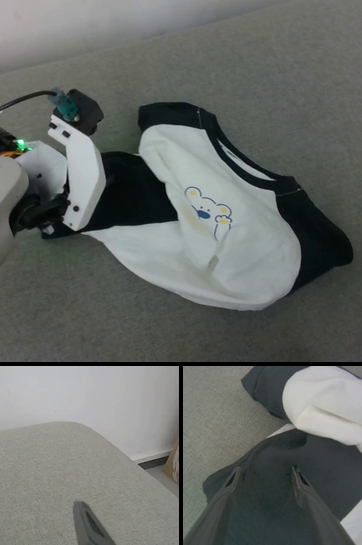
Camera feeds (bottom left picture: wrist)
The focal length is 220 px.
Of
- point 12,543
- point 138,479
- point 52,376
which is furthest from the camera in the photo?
point 52,376

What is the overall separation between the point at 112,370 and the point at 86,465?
1.244ft

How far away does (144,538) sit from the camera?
0.251 metres

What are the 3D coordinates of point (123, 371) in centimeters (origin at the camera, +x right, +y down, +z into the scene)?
(8.6, -22.3, 65.6)

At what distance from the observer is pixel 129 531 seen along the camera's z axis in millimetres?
253

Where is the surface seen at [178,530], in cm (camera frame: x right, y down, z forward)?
(10.0, 8.7, 27.5)

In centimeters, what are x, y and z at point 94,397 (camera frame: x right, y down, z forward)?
(0.9, -16.0, 65.2)

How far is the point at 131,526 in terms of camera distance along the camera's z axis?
26.1 cm

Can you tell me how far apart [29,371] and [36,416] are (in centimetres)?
11.8

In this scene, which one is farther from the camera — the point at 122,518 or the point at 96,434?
the point at 96,434

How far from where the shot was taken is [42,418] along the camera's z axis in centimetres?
60.1

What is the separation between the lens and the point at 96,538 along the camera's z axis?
0.083m

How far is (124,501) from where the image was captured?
293 mm

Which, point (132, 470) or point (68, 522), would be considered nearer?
point (68, 522)

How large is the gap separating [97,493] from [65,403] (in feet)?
1.244

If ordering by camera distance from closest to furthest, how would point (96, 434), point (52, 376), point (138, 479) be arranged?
point (138, 479) → point (96, 434) → point (52, 376)

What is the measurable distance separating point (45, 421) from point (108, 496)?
37.7cm

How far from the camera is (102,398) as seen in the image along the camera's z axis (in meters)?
0.670

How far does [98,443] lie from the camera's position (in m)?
0.424

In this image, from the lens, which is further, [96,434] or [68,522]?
[96,434]

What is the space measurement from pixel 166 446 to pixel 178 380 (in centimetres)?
27.1

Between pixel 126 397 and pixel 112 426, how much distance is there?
9.4 cm

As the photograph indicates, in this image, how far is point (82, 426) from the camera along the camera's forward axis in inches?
19.58
